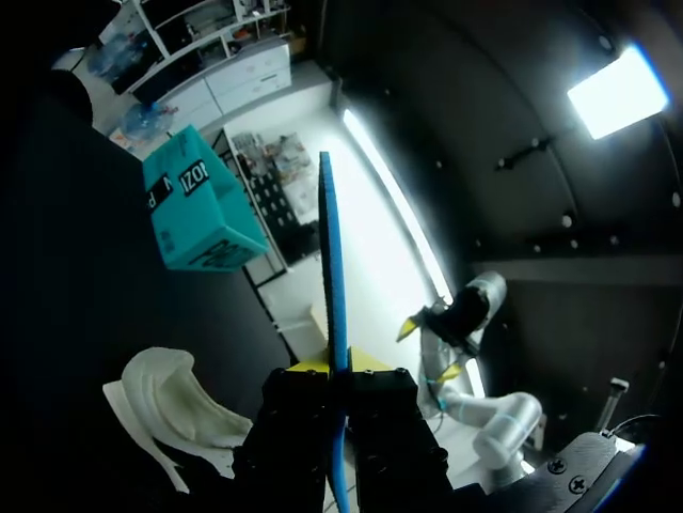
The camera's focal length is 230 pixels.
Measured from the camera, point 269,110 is 276.6 cm away.
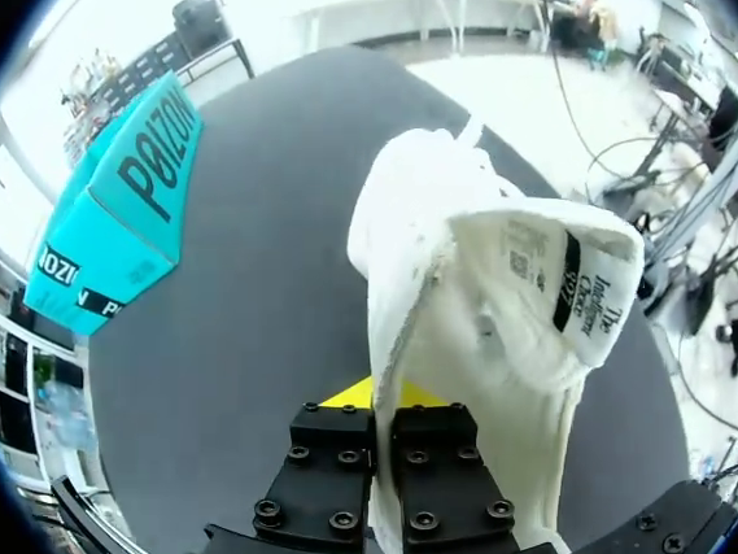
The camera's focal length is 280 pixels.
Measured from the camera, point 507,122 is 139.1 cm away.
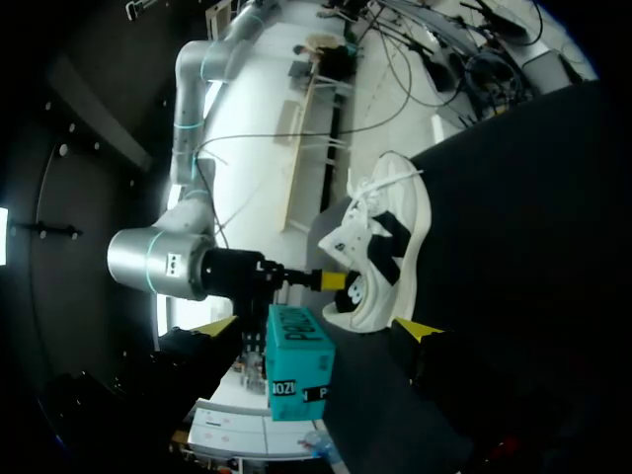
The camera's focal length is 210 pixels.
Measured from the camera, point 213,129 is 297.1 cm away.
